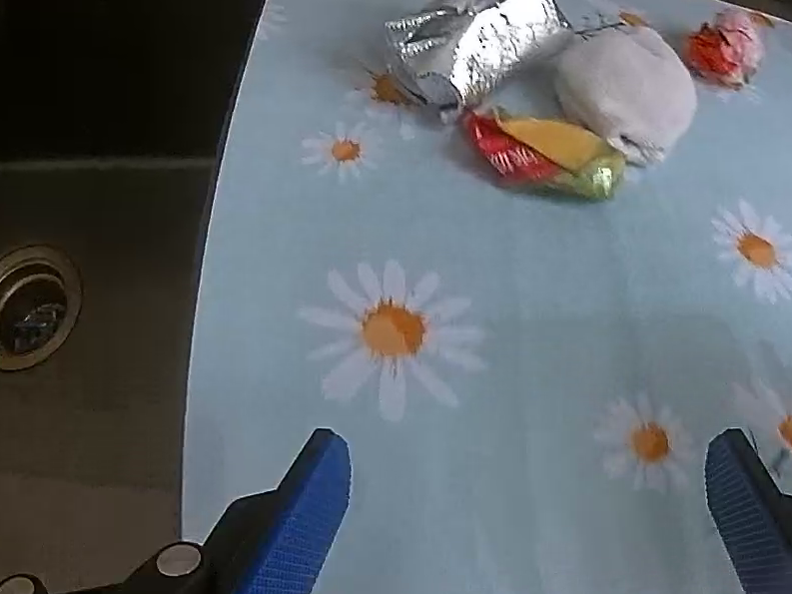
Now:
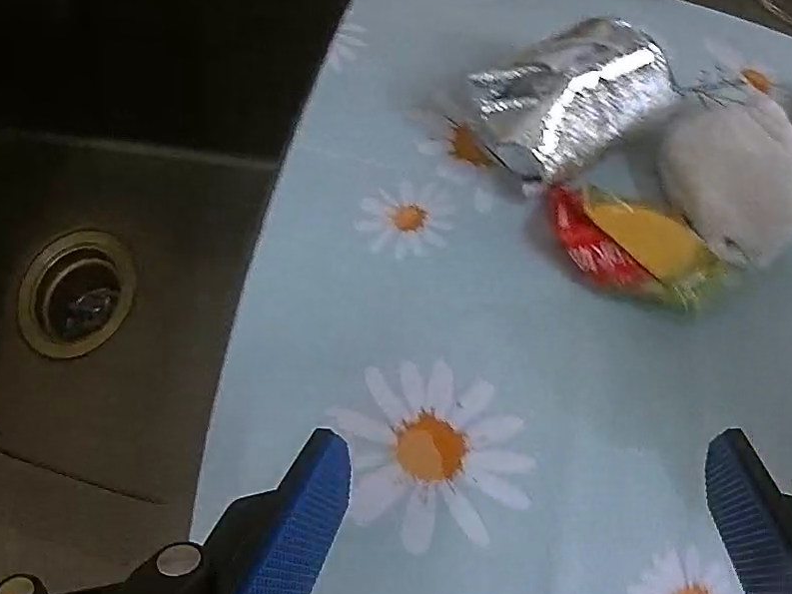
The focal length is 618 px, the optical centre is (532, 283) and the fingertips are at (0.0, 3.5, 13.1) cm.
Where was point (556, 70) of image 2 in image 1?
[461, 10]
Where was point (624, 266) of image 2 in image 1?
[537, 164]
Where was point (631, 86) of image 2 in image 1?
[527, 20]
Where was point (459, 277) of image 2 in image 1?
[397, 191]
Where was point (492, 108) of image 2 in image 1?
[409, 49]
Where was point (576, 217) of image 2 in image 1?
[490, 130]
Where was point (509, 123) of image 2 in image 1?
[425, 59]
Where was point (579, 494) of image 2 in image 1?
[532, 356]
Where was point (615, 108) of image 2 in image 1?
[514, 38]
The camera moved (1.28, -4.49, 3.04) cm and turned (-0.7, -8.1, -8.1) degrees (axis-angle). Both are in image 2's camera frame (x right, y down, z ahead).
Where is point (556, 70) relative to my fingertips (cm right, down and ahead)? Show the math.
Match in image 1: (461, 10)
Lens distortion: too large to triangulate
Depth by eye ≈ 22.5 cm
Right of the camera ≈ 0.9 cm
Down from the camera ≈ -8.1 cm
Offset = (right, down, depth) − fingertips = (0.9, -8.1, 22.5) − (0.0, 3.5, 13.1) = (0.9, -11.6, 9.4) cm
Would the fingertips close on that exact spot? no
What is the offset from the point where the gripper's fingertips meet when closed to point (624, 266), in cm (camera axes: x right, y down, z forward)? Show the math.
Match in image 1: (537, 164)
Lens distortion: small
With the camera's turn undone = (537, 164) rotated by (0.7, 8.1, 8.1) degrees = (643, 163)
Parallax in y = 163 − 266 = -103 px
Pixels from centre = 163 − 283 = -120 px
Depth = (focal length × move down − pixels from centre × move ahead) ÷ parallax = (618 × (-4.49) − (-120) × 3.04) ÷ (-103) = (-2774.82 − (-364.8)) ÷ (-103) = -2410.02 ÷ (-103) = 23.4 cm
Right of the camera = (x − centre x) × depth ÷ focal length = (624 − 532) × 23.4 ÷ 618 = 3.5 cm
Down from the camera = (y − centre y) × depth ÷ focal length = (266 − 283) × 23.4 ÷ 618 = -0.6 cm
Offset = (right, down, depth) − fingertips = (3.5, -0.6, 23.4) − (0.0, 3.5, 13.1) = (3.5, -4.1, 10.3) cm
Would the fingertips close on that exact spot? no
